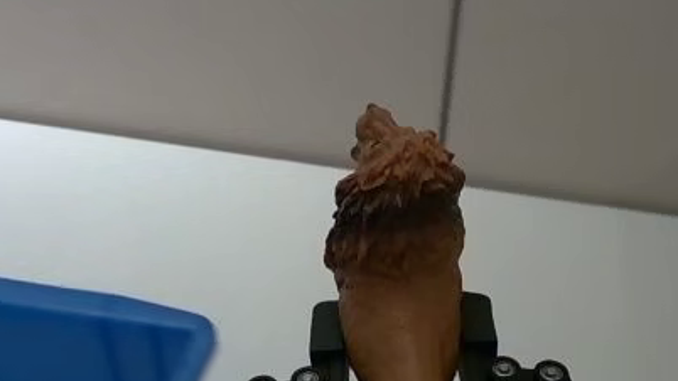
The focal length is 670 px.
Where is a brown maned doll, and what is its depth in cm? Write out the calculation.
Pixel: (393, 230)
Edges: (335, 281), (460, 283)
Span in the image = sqrt((460 - 335)^2 + (283 - 281)^2) = 125 px
True span: about 3.0 cm
Distance from the camera = focal length * true span / span in the image = 670 * 3.0 / 125 = 16.1 cm
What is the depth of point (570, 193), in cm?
51.5
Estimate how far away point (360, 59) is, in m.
0.49
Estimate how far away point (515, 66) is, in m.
0.47
